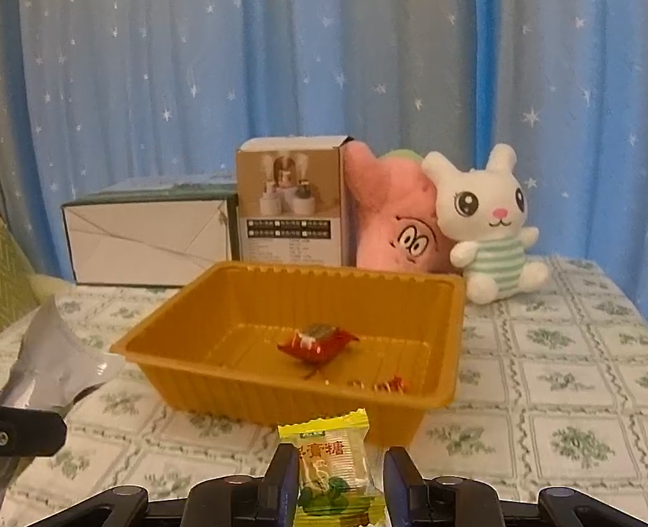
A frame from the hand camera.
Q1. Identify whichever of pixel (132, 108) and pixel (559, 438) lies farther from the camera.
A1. pixel (132, 108)

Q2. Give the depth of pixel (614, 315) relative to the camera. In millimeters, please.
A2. 544 millimetres

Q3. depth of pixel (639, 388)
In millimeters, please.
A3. 401 millimetres

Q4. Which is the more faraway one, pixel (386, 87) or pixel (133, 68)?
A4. pixel (133, 68)

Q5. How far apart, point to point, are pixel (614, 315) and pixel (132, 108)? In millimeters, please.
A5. 1058 millimetres

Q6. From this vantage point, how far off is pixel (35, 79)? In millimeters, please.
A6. 1206 millimetres

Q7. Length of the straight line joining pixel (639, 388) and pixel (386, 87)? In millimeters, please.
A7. 637 millimetres

